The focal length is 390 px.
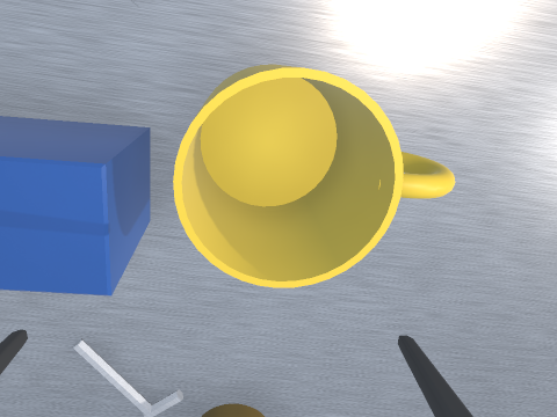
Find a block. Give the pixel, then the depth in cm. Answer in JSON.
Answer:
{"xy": [8, 203], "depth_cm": 13.5}

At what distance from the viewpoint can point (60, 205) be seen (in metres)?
0.138

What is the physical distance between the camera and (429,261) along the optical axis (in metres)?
0.261

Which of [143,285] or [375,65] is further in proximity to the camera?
[143,285]

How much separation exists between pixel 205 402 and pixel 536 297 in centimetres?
24.1

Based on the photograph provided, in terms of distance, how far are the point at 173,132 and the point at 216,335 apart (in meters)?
0.140

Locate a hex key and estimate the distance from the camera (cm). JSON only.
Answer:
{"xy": [124, 383], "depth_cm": 26.6}

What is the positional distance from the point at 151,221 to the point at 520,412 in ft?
1.026

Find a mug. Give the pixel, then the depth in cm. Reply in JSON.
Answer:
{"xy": [294, 176], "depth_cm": 22.7}

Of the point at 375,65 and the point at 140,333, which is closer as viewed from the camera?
the point at 375,65

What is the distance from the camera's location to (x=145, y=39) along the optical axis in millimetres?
196

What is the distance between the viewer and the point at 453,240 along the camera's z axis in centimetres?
25.7

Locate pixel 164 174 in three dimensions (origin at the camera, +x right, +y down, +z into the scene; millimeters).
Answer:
(-66, -20, 222)

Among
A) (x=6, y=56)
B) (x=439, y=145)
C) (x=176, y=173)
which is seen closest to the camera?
(x=176, y=173)

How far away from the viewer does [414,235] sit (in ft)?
0.831

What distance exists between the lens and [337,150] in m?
0.221

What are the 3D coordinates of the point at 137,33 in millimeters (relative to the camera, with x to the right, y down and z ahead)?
(-72, -90, 194)

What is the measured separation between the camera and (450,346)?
28.8cm

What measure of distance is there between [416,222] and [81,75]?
210mm

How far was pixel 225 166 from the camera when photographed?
0.722 ft
